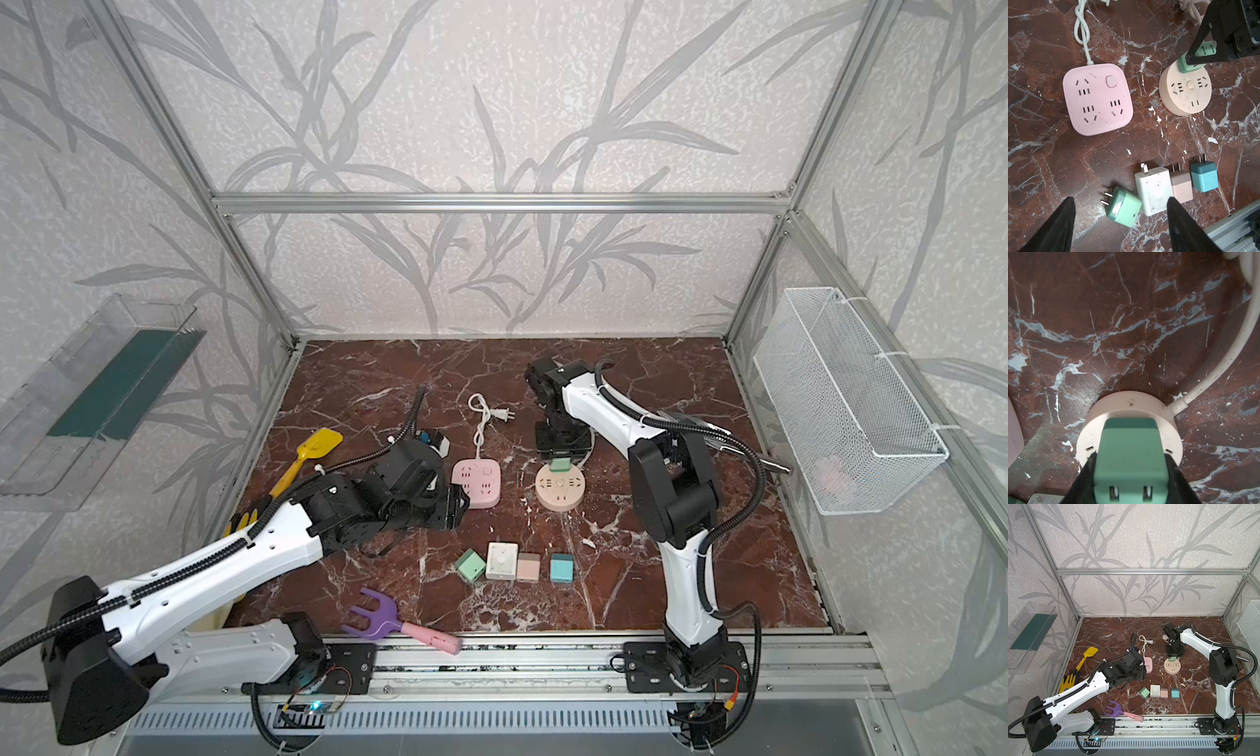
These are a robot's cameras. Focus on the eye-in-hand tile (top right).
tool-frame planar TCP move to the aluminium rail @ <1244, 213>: Right 0.269 metres, down 0.210 metres
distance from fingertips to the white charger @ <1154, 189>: 0.147 metres
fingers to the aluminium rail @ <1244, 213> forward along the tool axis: 0.130 metres
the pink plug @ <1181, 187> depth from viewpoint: 0.244 metres
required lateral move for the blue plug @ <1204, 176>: Right
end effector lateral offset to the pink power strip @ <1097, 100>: Left 0.035 metres
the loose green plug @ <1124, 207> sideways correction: Right 0.004 metres
